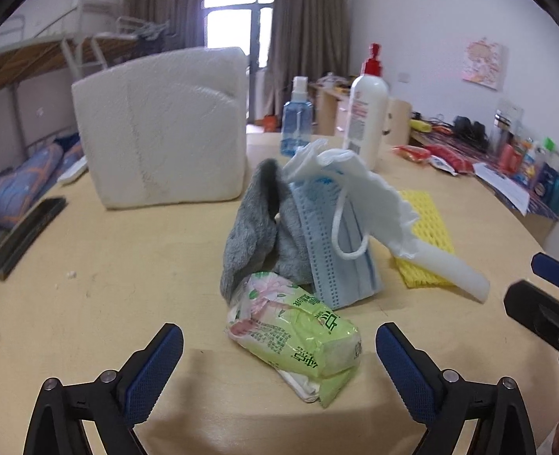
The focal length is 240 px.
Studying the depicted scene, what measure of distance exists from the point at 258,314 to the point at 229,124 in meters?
0.17

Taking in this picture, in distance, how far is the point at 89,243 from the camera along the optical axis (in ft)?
0.63

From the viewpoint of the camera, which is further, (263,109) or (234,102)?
(263,109)

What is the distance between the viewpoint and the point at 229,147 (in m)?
0.21

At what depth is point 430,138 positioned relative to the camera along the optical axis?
678 mm

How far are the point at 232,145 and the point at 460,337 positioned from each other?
0.25 m

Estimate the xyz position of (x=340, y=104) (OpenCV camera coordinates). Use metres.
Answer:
(0.457, -0.944, 1.627)

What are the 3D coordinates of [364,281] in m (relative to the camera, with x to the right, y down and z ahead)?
(0.054, 0.033, 0.144)

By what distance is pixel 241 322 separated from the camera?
0.370 ft

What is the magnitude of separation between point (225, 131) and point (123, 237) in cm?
14.0

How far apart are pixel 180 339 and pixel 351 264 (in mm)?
104

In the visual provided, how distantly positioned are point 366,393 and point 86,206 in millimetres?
366

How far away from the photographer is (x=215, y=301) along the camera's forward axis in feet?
0.50

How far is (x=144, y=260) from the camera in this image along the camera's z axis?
0.18 meters

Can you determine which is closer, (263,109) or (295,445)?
(295,445)

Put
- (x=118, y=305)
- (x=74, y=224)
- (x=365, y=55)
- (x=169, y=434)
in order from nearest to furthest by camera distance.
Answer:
(x=169, y=434) < (x=118, y=305) < (x=74, y=224) < (x=365, y=55)

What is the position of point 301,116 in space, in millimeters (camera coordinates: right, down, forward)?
(32, -163, 325)

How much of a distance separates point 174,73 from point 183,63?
0.01 metres

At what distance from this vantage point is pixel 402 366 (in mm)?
74

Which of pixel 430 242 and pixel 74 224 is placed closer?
pixel 430 242

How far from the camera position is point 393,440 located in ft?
0.26

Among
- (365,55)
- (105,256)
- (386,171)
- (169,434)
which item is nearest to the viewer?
(169,434)

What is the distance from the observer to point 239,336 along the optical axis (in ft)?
0.37
